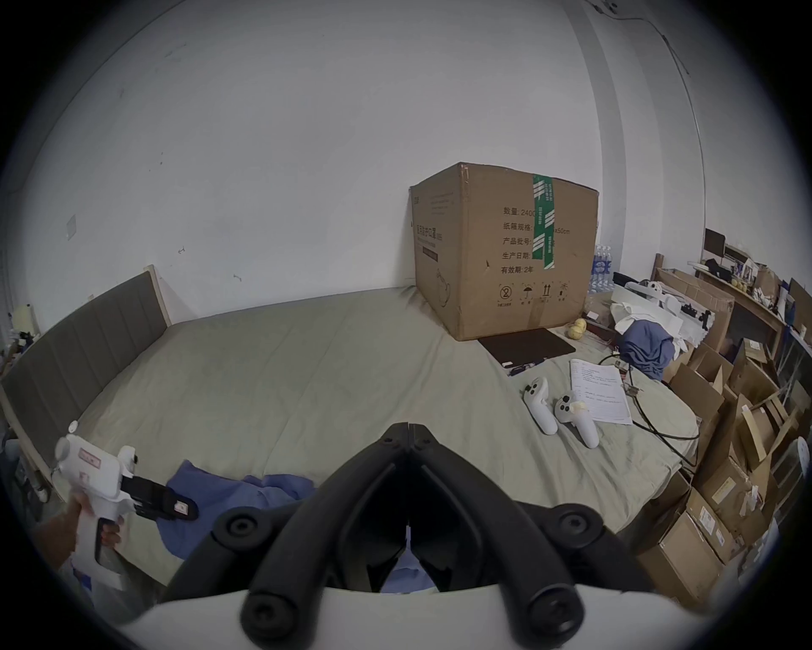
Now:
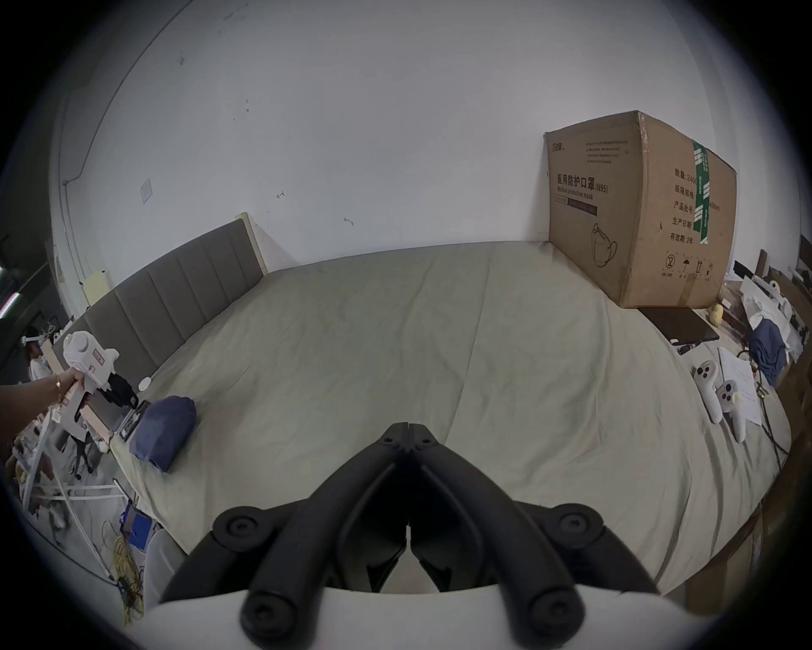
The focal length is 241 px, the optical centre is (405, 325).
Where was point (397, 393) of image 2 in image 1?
[245, 426]
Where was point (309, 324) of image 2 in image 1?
[196, 374]
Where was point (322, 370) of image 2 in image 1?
[200, 411]
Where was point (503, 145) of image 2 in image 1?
[370, 202]
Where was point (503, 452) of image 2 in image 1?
[307, 465]
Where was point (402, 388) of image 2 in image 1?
[249, 422]
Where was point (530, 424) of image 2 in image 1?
[332, 445]
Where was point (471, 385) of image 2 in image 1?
[295, 418]
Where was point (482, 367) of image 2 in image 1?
[307, 404]
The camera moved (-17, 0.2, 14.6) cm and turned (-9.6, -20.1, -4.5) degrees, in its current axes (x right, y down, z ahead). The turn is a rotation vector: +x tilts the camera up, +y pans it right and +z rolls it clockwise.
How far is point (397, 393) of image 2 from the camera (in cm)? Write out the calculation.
Match in image 1: (245, 426)
Lens distortion: too large to triangulate
Depth ≈ 37.4 cm
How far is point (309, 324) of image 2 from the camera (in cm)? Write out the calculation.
Match in image 1: (196, 374)
Lens distortion: too large to triangulate
Depth ≈ 60.9 cm
